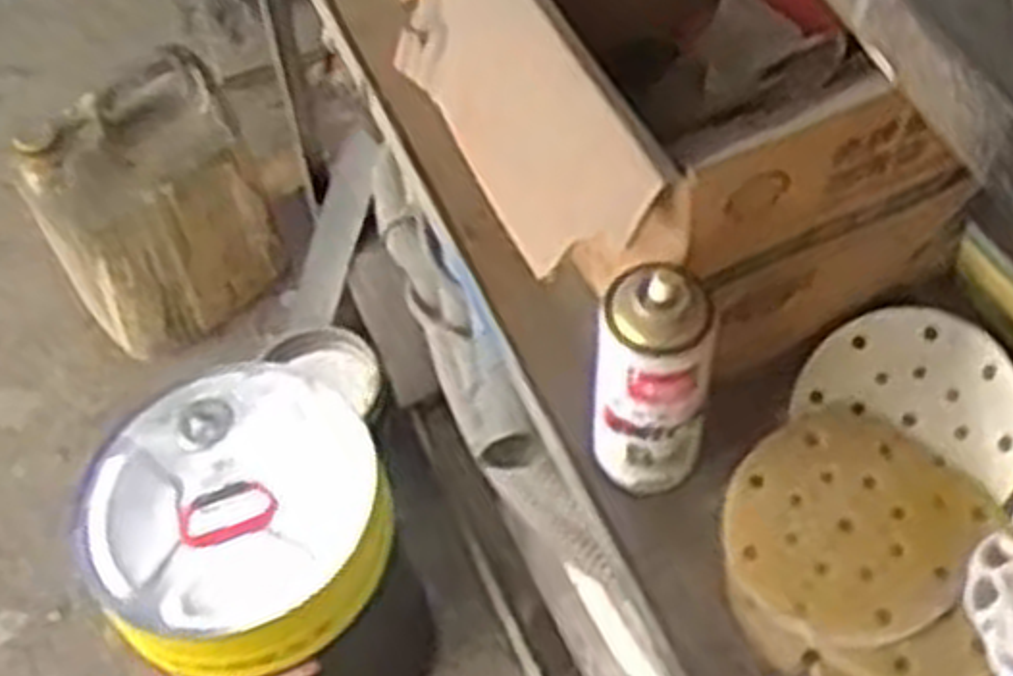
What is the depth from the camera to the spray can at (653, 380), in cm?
84.9
